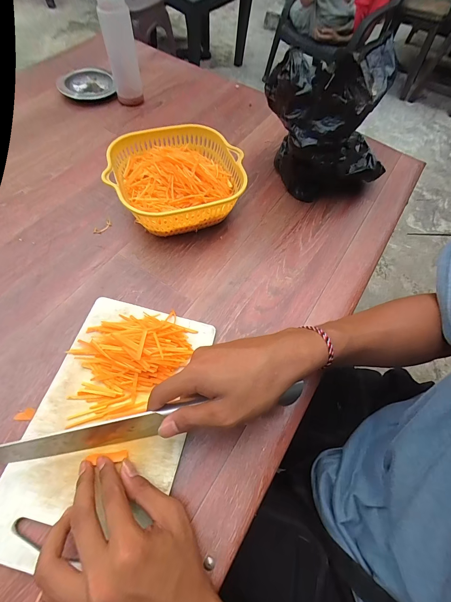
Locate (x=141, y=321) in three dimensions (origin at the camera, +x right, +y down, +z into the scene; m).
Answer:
(-0.095, 0.023, 0.324)

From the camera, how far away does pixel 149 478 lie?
0.264m

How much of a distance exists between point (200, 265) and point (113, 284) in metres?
0.114

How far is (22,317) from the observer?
1.113ft

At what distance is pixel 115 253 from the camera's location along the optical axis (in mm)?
391

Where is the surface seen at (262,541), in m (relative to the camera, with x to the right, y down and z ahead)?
(0.046, 0.304, 0.365)

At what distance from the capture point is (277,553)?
359 mm

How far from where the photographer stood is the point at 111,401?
11.38 inches

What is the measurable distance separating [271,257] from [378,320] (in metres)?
0.162

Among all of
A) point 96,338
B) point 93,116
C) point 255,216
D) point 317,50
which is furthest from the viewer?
point 317,50

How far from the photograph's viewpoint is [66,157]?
19.59 inches

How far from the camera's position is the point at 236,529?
0.256m

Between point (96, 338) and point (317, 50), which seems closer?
point (96, 338)

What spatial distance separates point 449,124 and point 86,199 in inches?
96.69

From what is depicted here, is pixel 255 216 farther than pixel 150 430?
Yes

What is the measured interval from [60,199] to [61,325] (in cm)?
22.2

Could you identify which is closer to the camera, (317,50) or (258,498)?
(258,498)

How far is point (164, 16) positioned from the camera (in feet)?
6.873

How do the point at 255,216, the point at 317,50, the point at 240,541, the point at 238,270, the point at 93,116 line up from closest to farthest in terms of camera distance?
the point at 240,541
the point at 238,270
the point at 255,216
the point at 93,116
the point at 317,50

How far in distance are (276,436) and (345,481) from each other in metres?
0.147

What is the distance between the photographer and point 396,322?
0.301m

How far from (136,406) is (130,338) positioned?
0.068 meters

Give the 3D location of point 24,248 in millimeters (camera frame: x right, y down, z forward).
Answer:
(-270, -71, 387)
